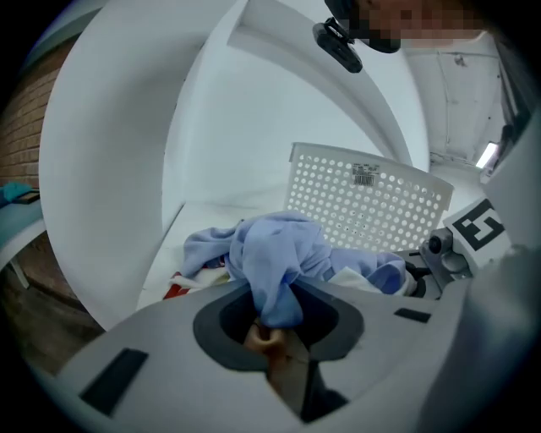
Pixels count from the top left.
Q1. From the camera's point of view, is the spot at [225, 173] more than 20cm away?
A1. Yes.

Q2. Report the depth value at the spot at [210, 207]. (Unit: centimeters) Reply in plain English.
A2. The camera sees the spot at [210, 207] at a depth of 37.2cm.

Q3. Need to know how much deeper the spot at [191, 142] is than the spot at [312, 211]. (Unit: centimeters) Reply in plain English.
A3. Seen from the camera, the spot at [191, 142] lies further off than the spot at [312, 211] by about 5.1cm.

Q4. What depth does the camera see the spot at [169, 140] at? (Unit: centimeters) Reply in plain English.
A4. Relative to the camera, the spot at [169, 140] sits at a depth of 16.5cm.

Q5. depth from camera for the spot at [343, 115]
(Unit: centimeters) Reply in plain English.
A5. The spot at [343, 115] appears at a camera distance of 49.9cm.

Q6. camera to the spot at [244, 116] distance pls
(Unit: centimeters) Reply in plain English.
A6. Seen from the camera, the spot at [244, 116] lies at a depth of 34.9cm.

Q7. Please compute the straight-line distance between the spot at [225, 173] and the spot at [343, 115]. (Unit: centimeters) Reply in plain English.
A7. The segment joining the spot at [225, 173] and the spot at [343, 115] has a length of 64.2cm.

